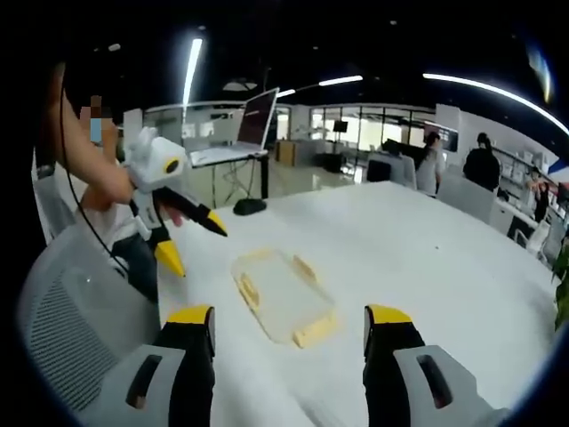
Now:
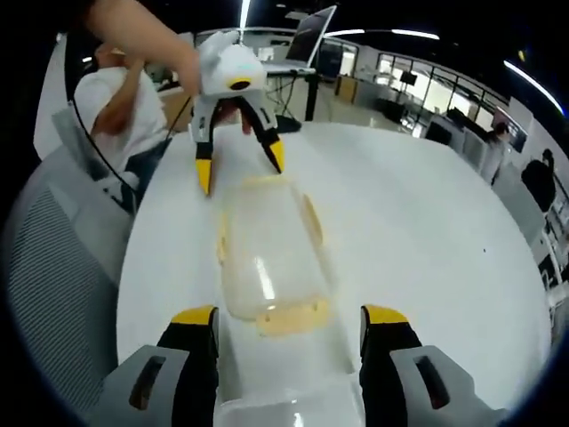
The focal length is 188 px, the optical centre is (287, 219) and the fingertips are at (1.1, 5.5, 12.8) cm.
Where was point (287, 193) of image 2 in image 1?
[278, 258]
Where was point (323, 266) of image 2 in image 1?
[323, 296]
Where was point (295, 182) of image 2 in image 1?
[280, 249]
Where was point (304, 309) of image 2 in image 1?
[322, 322]
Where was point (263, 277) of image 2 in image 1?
[287, 312]
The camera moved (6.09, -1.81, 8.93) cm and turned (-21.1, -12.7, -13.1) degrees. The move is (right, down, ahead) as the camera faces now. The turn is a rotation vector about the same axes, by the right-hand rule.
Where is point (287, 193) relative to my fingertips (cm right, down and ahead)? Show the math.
In image 1: (278, 258)
Lens distortion: small
With the camera's turn undone = (278, 258) rotated by (21.1, 12.7, 13.1) degrees = (319, 190)
Disparity in x = 319 - 287 = 32 px
Pixels from centre = 319 - 287 = 32 px
Depth = (focal length * move right - pixels from centre * move ahead) / disparity = (188 * 6.09 - 32 * 8.93) / 32 = (1144.92 - 285.76) / 32 = 859.16 / 32 = 26.8 cm
Right of the camera = (x - centre x) * depth / focal length = (287 - 287) * 26.8 / 188 = 0.0 cm
Down from the camera = (y - centre y) * depth / focal length = (193 - 219) * 26.8 / 188 = -3.7 cm
From the fingertips = (right, down, depth) - fingertips = (0.0, -3.7, 26.8) - (1.1, 5.5, 12.8) = (-1.1, -9.2, 14.0) cm
If I closed now, would that point be between the fingertips? no
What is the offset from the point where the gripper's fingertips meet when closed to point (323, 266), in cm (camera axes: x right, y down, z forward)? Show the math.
In image 1: (323, 296)
Lens distortion: too large to triangulate
Depth: about 19.5 cm
Right of the camera: about 3.8 cm
Down from the camera: about 5.1 cm
From the fingertips = (right, down, depth) - fingertips = (3.8, 5.1, 19.5) - (1.1, 5.5, 12.8) = (2.7, -0.4, 6.7) cm
If I closed now, would that point be between the fingertips? no
